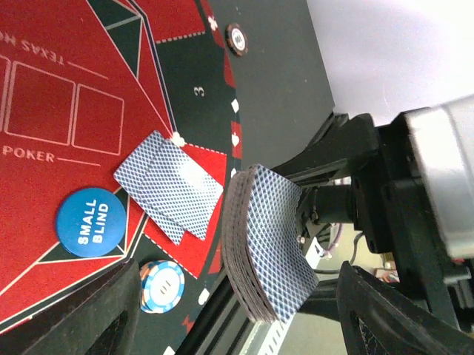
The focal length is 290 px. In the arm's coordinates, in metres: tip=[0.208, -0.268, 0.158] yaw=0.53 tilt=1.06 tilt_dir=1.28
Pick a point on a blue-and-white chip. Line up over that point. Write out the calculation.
Blue-and-white chip: at (163, 285)
Going straight down, the gripper lands at: (58, 256)
Error right in the picture ≈ 0.075 m
Error up in the picture ≈ -0.024 m
Picture right, in the arm's axes = (cos(yaw), sin(yaw)) = (cos(0.53), sin(0.53)) = (0.863, 0.506)
Picture up, in the arm's axes = (-sin(yaw), cos(yaw)) = (-0.506, 0.863)
Move = error right × picture right + error up × picture up = 0.075 × (0.863, 0.506) + (-0.024) × (-0.506, 0.863) = (0.077, 0.017) m
Goal = tip + move = (0.208, -0.268) + (0.077, 0.017) = (0.285, -0.251) m
Distance to move = √(0.077² + 0.017²) = 0.079 m
Lined up before the move (within 0.02 m)? 0.079 ≥ 0.02, so no
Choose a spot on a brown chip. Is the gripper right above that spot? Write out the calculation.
Brown chip: at (237, 38)
Going straight down, the gripper lands at: (58, 256)
Error right in the picture ≈ 0.168 m
Error up in the picture ≈ 0.254 m
Picture right, in the arm's axes = (cos(yaw), sin(yaw)) = (cos(0.53), sin(0.53)) = (0.863, 0.506)
Picture up, in the arm's axes = (-sin(yaw), cos(yaw)) = (-0.506, 0.863)
Move = error right × picture right + error up × picture up = 0.168 × (0.863, 0.506) + 0.254 × (-0.506, 0.863) = (0.016, 0.304) m
Goal = tip + move = (0.208, -0.268) + (0.016, 0.304) = (0.224, 0.036) m
Distance to move = √(0.016² + 0.304²) = 0.304 m
Lined up (within 0.02 m)? 0.304 ≥ 0.02, so no
